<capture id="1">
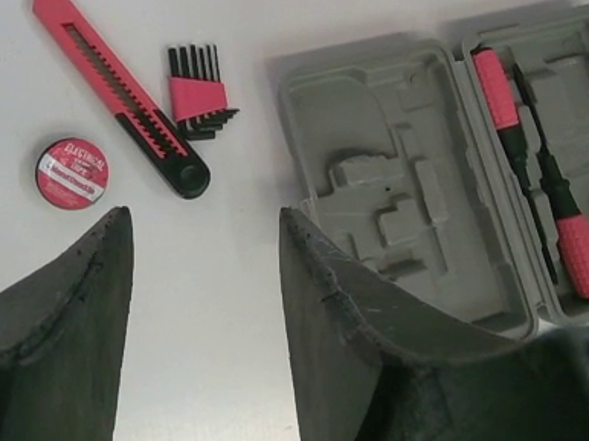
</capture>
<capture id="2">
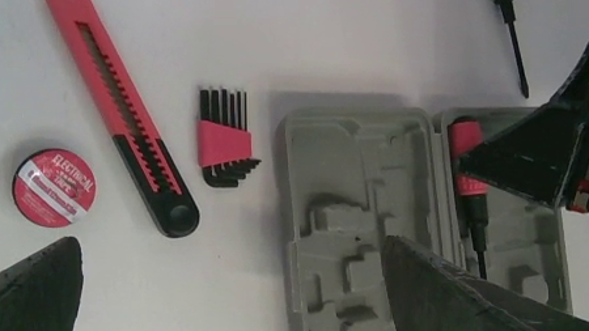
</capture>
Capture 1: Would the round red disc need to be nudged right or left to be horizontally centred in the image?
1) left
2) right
2
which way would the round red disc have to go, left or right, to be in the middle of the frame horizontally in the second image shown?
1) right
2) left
1
